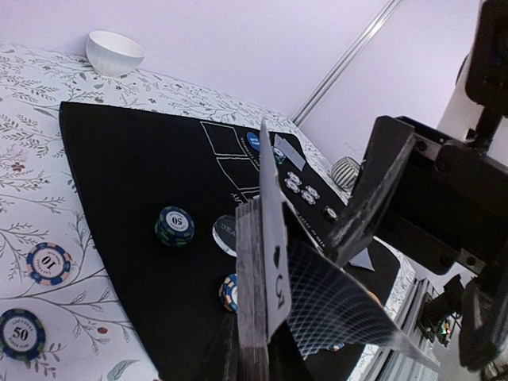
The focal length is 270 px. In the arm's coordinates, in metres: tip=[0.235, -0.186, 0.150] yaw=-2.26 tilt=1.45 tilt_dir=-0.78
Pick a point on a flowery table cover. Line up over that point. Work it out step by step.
Flowery table cover: at (92, 343)
Spot straight below the gripper: below the picture
Gap right in the picture ≈ -0.048 m
Gap up in the picture ≈ 0.015 m
Picture right, in the arm's axes = (cos(yaw), sin(yaw)) = (cos(-2.26), sin(-2.26)) = (-0.636, -0.772)
Picture up, in the arm's axes = (-sin(yaw), cos(yaw)) = (0.772, -0.636)
Move = gap right × picture right + gap up × picture up = -0.048 × (-0.636, -0.772) + 0.015 × (0.772, -0.636) = (0.042, 0.028) m
Goal = tip + move = (0.235, -0.186) + (0.042, 0.028) = (0.277, -0.158) m
Length of the move = √(0.042² + 0.028²) = 0.050 m
Already lined up (within 0.02 m)? 0.050 ≥ 0.02, so no
